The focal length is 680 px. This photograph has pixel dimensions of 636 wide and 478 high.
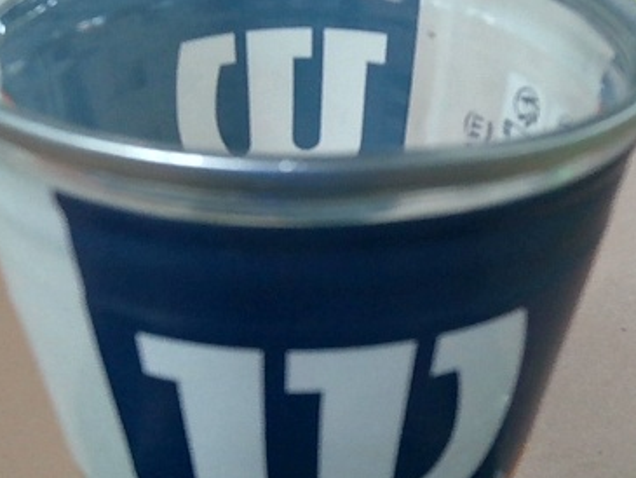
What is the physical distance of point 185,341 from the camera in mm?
66

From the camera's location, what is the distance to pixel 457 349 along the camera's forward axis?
0.070 m

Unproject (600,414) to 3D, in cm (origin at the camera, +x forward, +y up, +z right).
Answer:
(29.4, -7.9, 12.7)

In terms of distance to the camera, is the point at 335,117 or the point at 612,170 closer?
the point at 612,170

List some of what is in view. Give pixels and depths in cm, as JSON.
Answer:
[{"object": "can", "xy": [300, 320], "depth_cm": 6.4}]

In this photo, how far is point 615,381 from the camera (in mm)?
309

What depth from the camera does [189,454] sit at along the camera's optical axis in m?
0.075

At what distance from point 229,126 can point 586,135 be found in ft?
0.267

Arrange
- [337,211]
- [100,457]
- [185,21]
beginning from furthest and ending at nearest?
[185,21], [100,457], [337,211]

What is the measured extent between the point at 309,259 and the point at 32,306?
3.3cm

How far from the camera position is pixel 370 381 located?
6.9 cm

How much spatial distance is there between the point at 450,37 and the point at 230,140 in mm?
45

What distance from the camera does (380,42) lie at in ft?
0.402

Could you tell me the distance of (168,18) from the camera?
11.7 centimetres

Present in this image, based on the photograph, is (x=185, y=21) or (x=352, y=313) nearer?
(x=352, y=313)

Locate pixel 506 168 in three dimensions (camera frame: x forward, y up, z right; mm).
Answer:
(60, 6, 17)

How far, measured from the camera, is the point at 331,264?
0.199 ft
